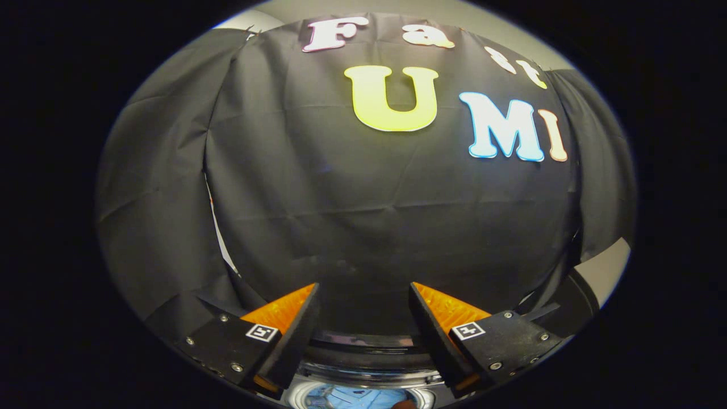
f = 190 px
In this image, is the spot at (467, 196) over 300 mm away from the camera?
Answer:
Yep.
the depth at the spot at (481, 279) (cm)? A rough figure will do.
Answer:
66 cm.
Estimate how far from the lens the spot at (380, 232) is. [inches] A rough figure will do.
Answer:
24 in.
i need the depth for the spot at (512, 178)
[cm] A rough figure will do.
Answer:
54 cm.
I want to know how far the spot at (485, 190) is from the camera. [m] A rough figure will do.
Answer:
0.57 m.
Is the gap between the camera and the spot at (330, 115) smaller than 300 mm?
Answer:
Nope.
